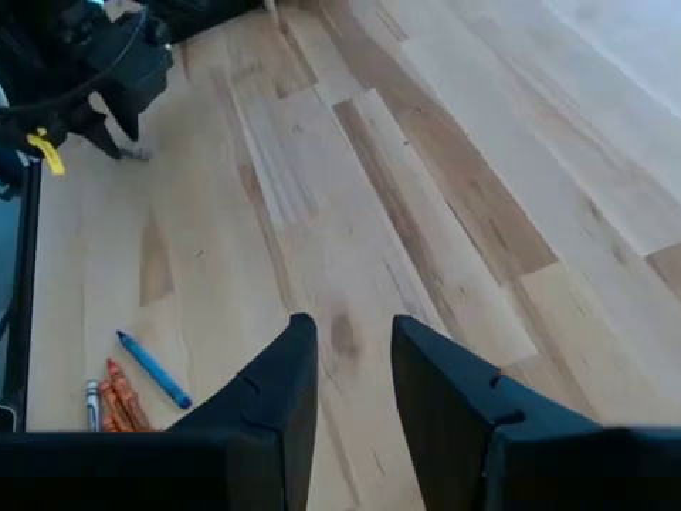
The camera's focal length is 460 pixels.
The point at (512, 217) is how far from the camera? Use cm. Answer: 33.6
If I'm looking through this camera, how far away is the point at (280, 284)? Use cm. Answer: 34.9
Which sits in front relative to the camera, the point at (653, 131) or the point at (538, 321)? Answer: point at (538, 321)
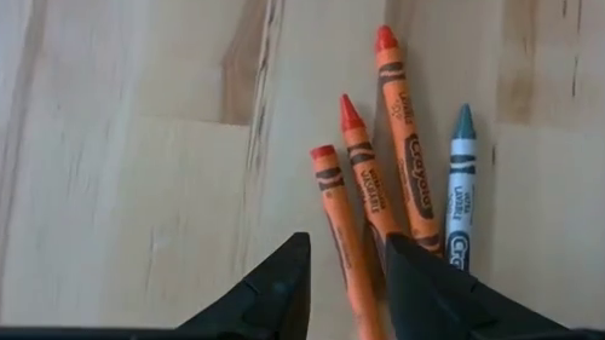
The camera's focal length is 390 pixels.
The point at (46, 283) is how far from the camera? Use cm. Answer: 13.8
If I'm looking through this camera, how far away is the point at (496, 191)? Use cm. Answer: 13.7
